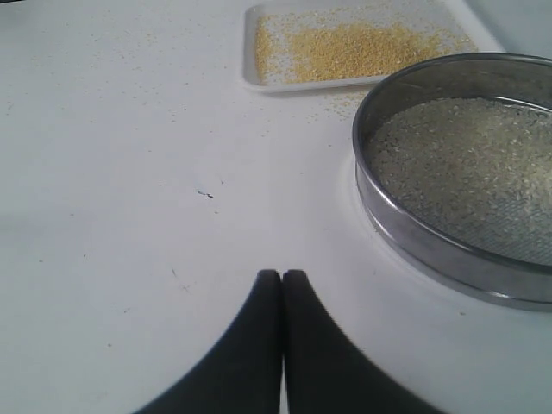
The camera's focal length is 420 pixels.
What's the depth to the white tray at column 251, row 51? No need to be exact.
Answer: 0.46 m.
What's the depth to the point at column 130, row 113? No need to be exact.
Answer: 0.41 m.
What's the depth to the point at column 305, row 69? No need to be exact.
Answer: 0.43 m.
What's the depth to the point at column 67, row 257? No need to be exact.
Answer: 0.29 m.
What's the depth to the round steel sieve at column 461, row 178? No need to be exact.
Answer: 0.30 m.
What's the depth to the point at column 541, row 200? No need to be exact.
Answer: 0.28 m.
